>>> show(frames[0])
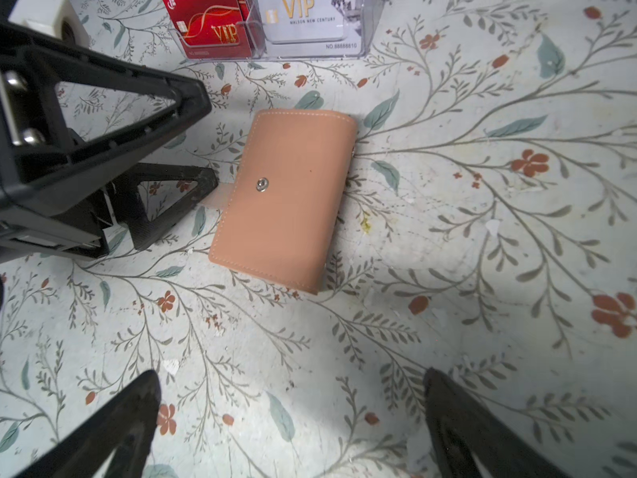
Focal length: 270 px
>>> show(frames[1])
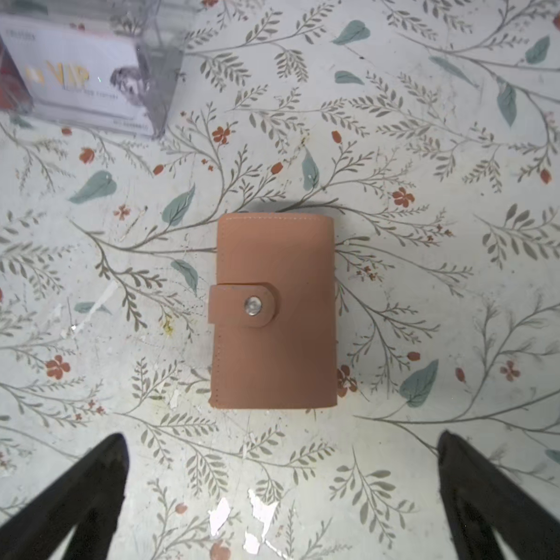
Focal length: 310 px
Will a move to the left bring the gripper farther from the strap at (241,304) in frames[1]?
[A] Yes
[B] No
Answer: [B] No
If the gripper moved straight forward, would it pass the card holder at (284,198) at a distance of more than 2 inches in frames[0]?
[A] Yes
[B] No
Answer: [B] No
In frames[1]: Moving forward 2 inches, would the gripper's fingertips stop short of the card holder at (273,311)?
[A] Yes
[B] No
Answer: [A] Yes
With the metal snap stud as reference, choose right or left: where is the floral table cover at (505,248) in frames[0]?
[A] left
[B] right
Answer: [B] right
